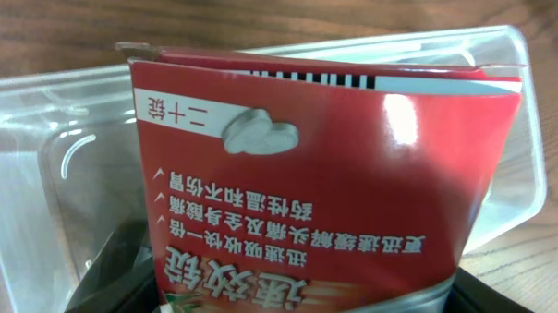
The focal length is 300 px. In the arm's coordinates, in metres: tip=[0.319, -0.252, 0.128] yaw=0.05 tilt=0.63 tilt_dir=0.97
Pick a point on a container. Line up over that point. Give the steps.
Container: at (67, 189)
Going straight down, the gripper lands at: (285, 253)
Gap right in the image ≈ -0.090 m
Gap up in the image ≈ 0.009 m
Image right, in the arm's axes = (cos(yaw), sin(yaw)) = (cos(0.05), sin(0.05)) = (0.999, 0.050)
Image up, in the arm's axes = (-sin(yaw), cos(yaw)) = (-0.050, 0.999)
Move = gap right · image right + gap up · image up = -0.090 · (0.999, 0.050) + 0.009 · (-0.050, 0.999) = (-0.090, 0.004) m
New position = tip + move = (0.319, -0.252) + (-0.090, 0.004) = (0.229, -0.248) m
Length of the move = √((-0.090)² + 0.004²) = 0.090 m
Lined up to begin with (within 0.02 m)? 0.090 ≥ 0.02, so no
